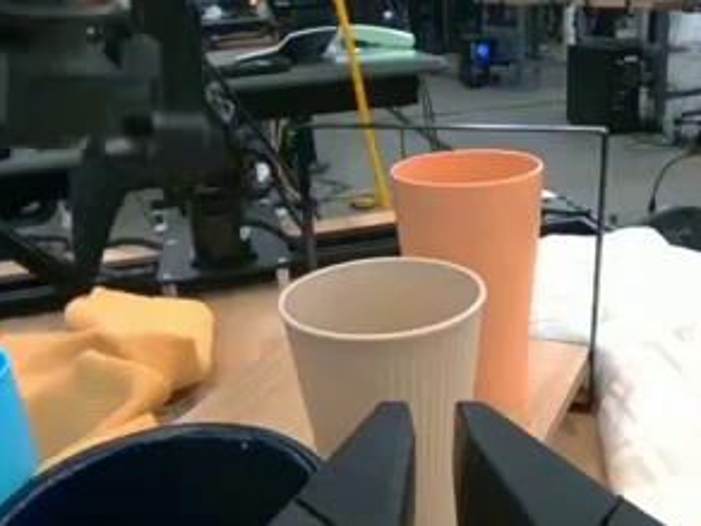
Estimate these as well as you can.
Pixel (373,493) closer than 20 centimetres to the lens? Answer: Yes
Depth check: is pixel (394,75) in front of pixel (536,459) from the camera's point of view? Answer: No
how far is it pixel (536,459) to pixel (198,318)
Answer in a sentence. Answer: I'd say 50.9 centimetres.
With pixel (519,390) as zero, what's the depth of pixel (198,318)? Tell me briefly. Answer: Just about 14.5 centimetres.
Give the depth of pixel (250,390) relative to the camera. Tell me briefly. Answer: 45.0 centimetres from the camera.
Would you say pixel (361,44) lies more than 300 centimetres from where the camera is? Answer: No
